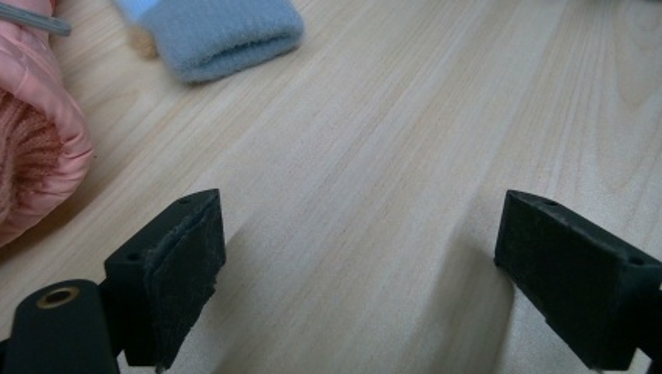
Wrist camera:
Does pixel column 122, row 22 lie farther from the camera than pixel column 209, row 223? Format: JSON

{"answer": true}

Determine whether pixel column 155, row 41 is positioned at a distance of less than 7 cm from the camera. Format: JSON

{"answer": false}

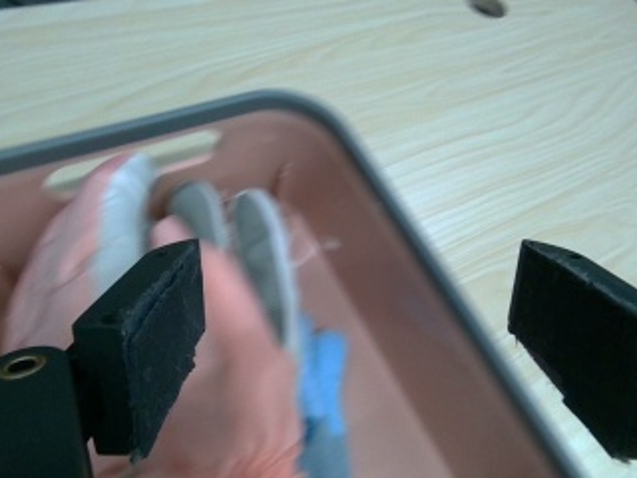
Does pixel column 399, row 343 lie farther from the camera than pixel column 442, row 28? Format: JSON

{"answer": false}

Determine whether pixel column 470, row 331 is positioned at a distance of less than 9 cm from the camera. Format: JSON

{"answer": false}

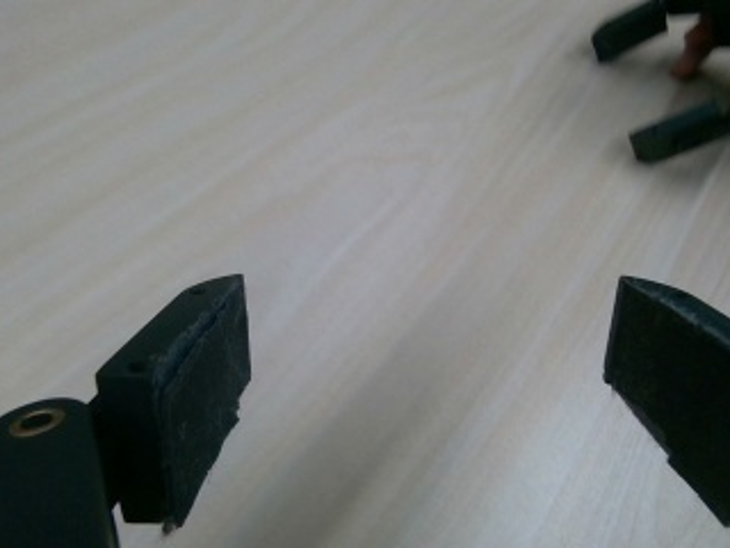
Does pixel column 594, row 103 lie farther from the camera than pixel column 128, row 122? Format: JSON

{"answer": true}

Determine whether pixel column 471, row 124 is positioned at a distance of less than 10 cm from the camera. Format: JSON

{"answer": false}

